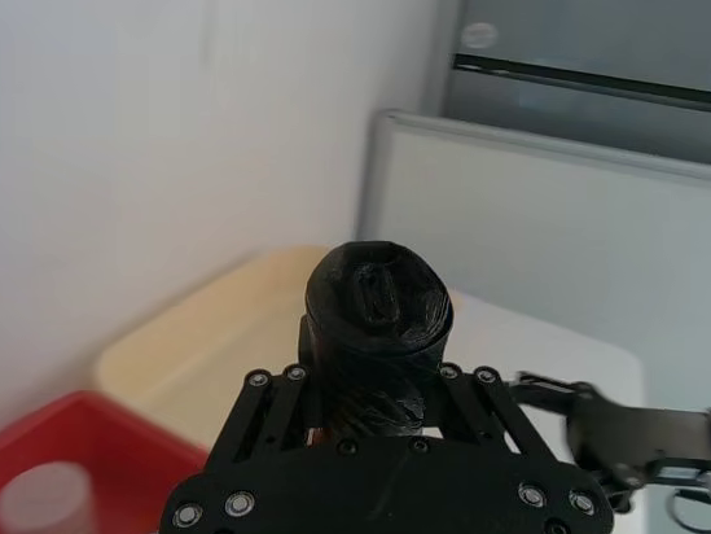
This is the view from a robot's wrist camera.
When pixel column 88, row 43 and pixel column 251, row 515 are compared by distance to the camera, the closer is pixel column 251, row 515.
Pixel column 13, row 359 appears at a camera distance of 38.7cm.
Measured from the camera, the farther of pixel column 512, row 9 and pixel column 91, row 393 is pixel column 512, row 9.
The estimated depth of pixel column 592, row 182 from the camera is 80.8cm.
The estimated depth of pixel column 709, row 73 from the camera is 93.0cm.
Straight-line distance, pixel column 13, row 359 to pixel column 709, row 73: 114.3cm.
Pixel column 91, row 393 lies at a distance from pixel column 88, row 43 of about 28.5cm.
